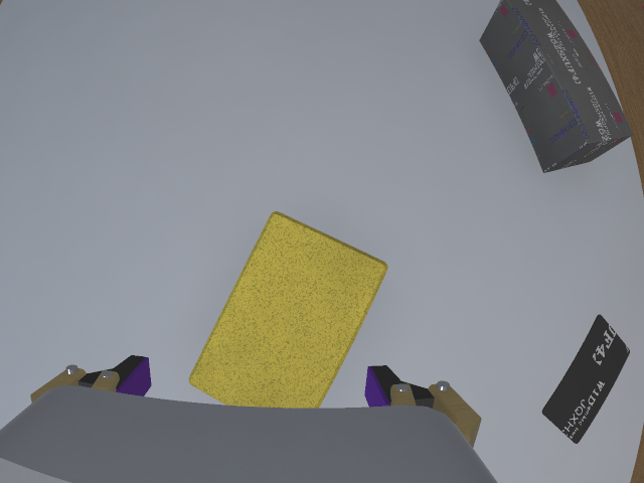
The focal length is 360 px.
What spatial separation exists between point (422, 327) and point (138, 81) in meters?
0.278

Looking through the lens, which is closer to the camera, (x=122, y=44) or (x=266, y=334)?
(x=266, y=334)

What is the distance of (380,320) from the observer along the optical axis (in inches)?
8.55

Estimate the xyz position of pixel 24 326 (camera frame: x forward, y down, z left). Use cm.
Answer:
(20.9, 6.7, 22.8)

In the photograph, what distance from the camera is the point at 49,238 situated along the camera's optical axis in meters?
0.222

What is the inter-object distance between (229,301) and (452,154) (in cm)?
17.4

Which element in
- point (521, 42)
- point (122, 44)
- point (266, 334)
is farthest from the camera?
point (122, 44)

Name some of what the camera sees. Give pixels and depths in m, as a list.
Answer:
- sponge (288, 319): 0.179 m
- box (553, 84): 0.193 m
- card (587, 380): 0.210 m

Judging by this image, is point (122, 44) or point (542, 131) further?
point (122, 44)

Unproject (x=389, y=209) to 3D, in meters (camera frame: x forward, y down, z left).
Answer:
(0.229, -0.020, -0.043)

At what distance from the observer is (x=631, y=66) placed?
1310 mm

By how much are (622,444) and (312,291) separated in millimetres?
299

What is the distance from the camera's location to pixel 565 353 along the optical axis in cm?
21.4

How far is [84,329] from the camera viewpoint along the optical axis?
0.211 m

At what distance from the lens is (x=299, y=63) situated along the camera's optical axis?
24.8 centimetres

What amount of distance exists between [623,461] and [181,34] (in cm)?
52.4

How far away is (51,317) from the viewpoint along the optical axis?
8.34 inches

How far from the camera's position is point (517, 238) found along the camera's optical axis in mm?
228
